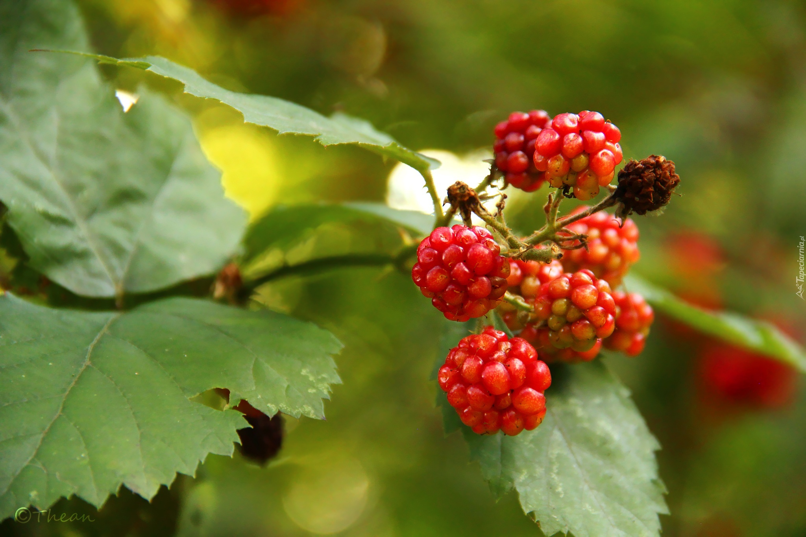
is the unripe blackberry at (x=496, y=383) over 2.8 centimetres wide
True or false? Answer: False
The green stem at (x=566, y=221) is how far from the camera? A rough figure will do. Tell me briefly. Answer: The depth of the green stem at (x=566, y=221) is 10 centimetres.
Give the 3D distance separating the green stem at (x=566, y=221) and the unripe blackberry at (x=496, y=383). A rough figure will do. Tell me briefly. Answer: From the green stem at (x=566, y=221) to the unripe blackberry at (x=496, y=383) it is 2 centimetres.
